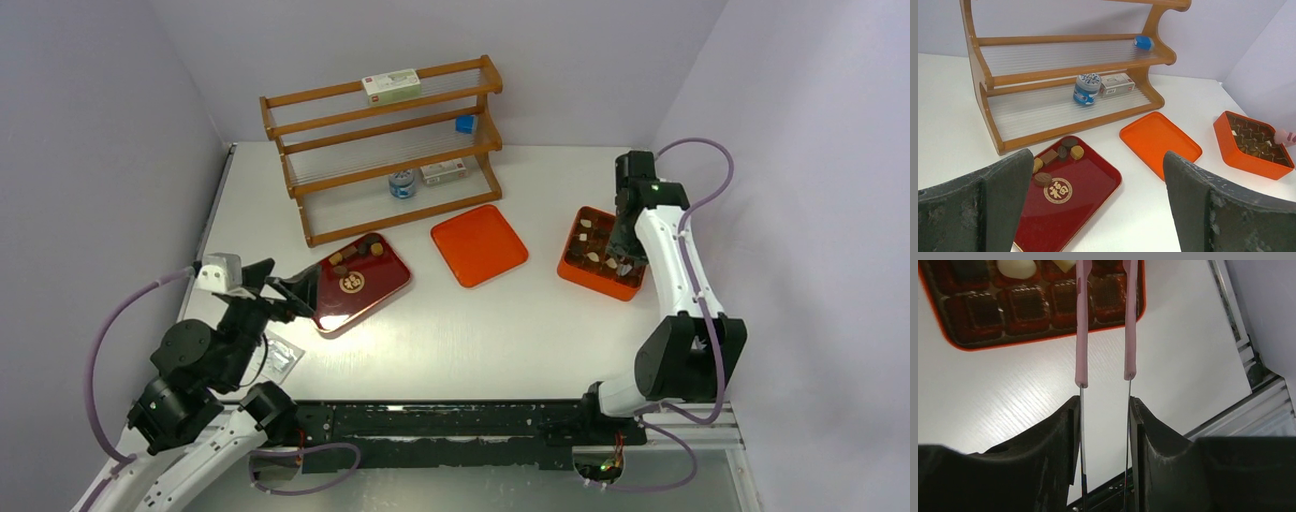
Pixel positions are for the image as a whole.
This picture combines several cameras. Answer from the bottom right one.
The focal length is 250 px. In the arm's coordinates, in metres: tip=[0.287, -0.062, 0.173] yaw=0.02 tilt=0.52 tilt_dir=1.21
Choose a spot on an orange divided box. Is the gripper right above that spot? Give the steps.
Orange divided box: pixel (1009, 342)
Going straight down, the gripper lands at: (1082, 332)
Gap right in the image ≈ -0.070 m
Gap up in the image ≈ 0.009 m, ignoring height (the point only appears below the landing spot because of the viewpoint)
Image right, in the arm's axes = (cos(yaw), sin(yaw)) = (cos(0.02), sin(0.02)) = (1.000, 0.020)
Image up, in the arm's axes = (-sin(yaw), cos(yaw)) = (-0.020, 1.000)
Move = gap right × image right + gap up × image up = -0.070 × (1.000, 0.020) + 0.009 × (-0.020, 1.000) = (-0.070, 0.008) m
Target = tip + move = (0.287, -0.062) + (-0.070, 0.008) = (0.217, -0.054) m
Length of the move = √((-0.070)² + 0.008²) = 0.070 m
Lined up (within 0.02 m)? 0.070 ≥ 0.02, so no
